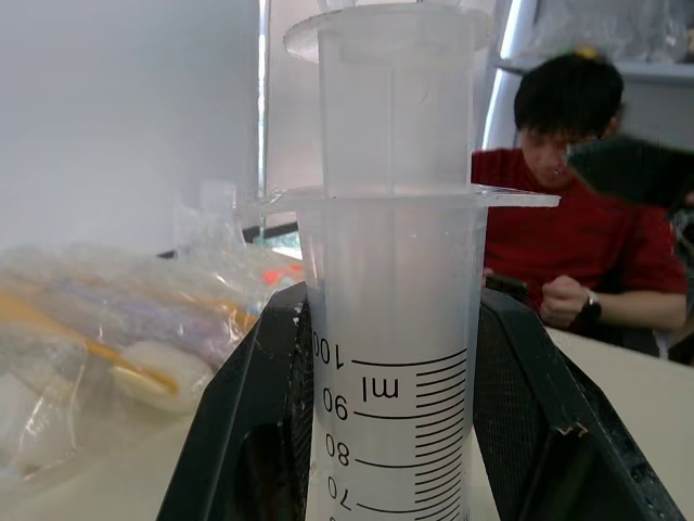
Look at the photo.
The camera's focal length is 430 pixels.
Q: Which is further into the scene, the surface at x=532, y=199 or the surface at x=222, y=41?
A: Of the surface at x=532, y=199 and the surface at x=222, y=41, the more distant from the viewpoint is the surface at x=222, y=41.
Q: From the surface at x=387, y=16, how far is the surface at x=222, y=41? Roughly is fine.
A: The 3D distance between the surface at x=387, y=16 and the surface at x=222, y=41 comes to 0.84 meters.
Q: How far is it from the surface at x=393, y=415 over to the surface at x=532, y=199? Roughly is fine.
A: The surface at x=393, y=415 and the surface at x=532, y=199 are 0.05 meters apart.
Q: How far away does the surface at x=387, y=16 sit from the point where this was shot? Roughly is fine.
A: The z-distance from the camera to the surface at x=387, y=16 is 0.07 meters.
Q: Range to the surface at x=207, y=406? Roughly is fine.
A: The range from the camera to the surface at x=207, y=406 is 0.06 meters.
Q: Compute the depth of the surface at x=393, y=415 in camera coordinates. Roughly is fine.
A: From the viewpoint of this photo, the surface at x=393, y=415 is 0.08 meters away.
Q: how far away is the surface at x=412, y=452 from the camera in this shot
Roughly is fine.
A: From the lens, the surface at x=412, y=452 is about 0.08 meters away.
